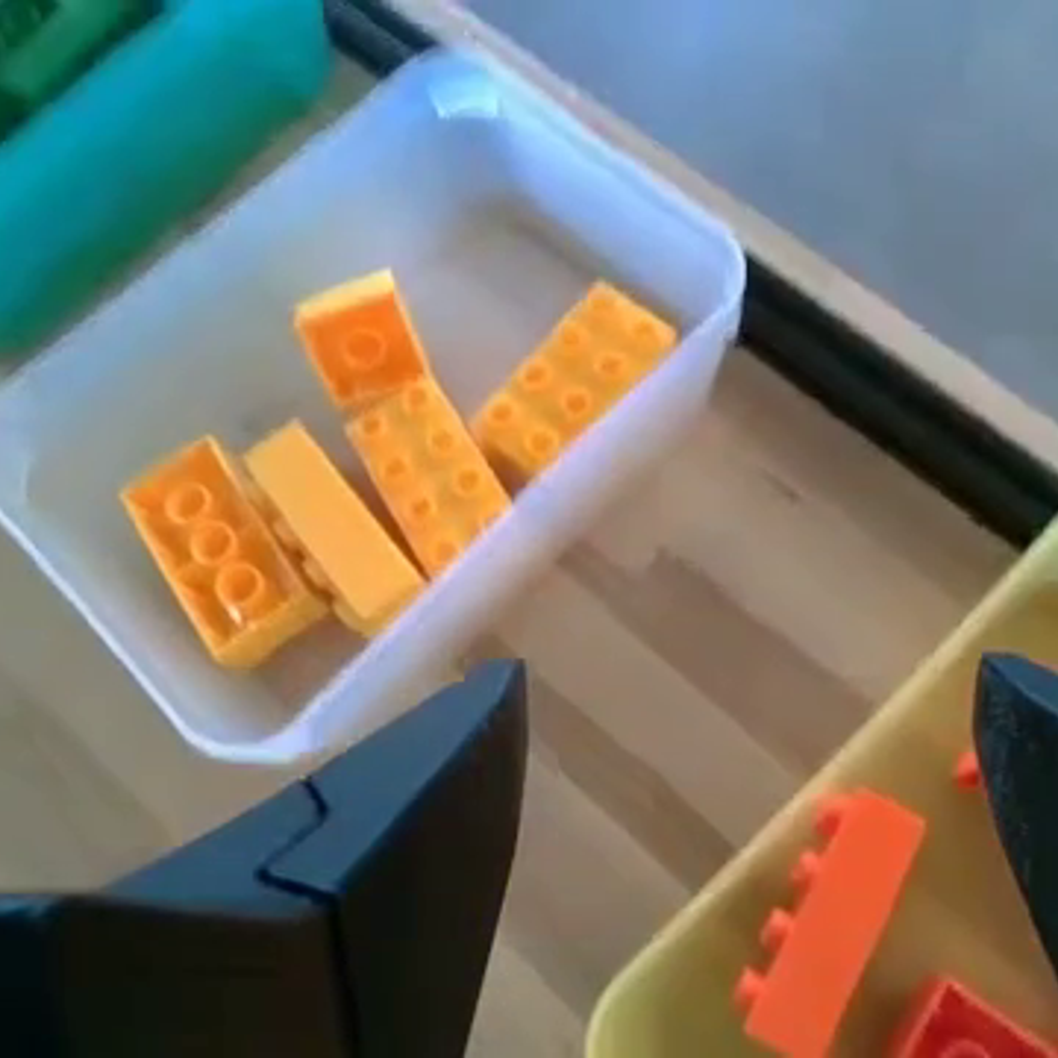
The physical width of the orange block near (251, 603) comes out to 3.2 cm.
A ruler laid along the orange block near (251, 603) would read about 6.7 cm.
